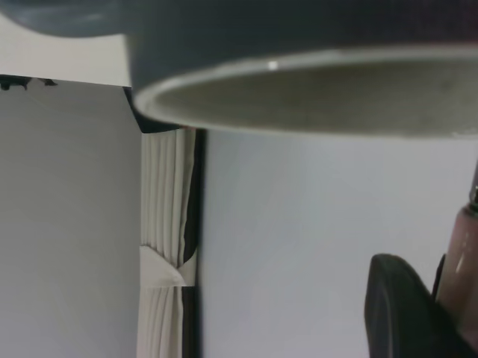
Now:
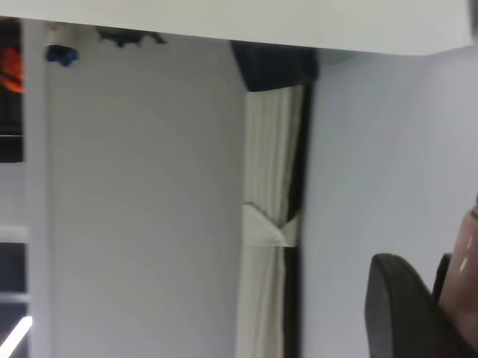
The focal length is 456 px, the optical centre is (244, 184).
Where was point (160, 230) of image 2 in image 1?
[50, 279]
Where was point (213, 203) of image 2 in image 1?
[109, 247]
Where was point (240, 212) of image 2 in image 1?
[137, 254]
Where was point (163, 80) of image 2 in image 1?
[51, 121]
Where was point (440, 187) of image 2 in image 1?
[311, 221]
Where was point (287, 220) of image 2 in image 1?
[184, 260]
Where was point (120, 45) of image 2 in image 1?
[5, 87]
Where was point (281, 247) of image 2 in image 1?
[179, 287]
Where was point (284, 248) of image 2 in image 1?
[183, 288]
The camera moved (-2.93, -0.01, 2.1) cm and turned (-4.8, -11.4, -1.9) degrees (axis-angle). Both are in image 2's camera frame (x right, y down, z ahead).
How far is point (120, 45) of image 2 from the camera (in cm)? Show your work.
Same point in image 1: (5, 87)
Lens distortion: small
With the camera's turn undone = (5, 87) rotated by (4.8, 11.4, 1.9) degrees = (111, 49)
Disparity in x = 111 − 120 = -9 px, too small to triangulate
Estimated depth ≈ 121.6 cm
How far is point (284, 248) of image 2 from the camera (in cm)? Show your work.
Same point in image 1: (183, 288)
Lens distortion: small
With the camera's turn undone = (183, 288) rotated by (4.8, 11.4, 1.9) degrees = (272, 247)
Disparity in x = 272 − 284 = -12 px
Pixels from centre = 272 − 244 = 28 px
Depth = (focal length × move right − pixels from centre × move ahead) / disparity = (456 × (-2.93) − 28 × 2.1) / (-12) = (-1336.08 − 58.8) / (-12) = -1394.88 / (-12) = 116.2 cm
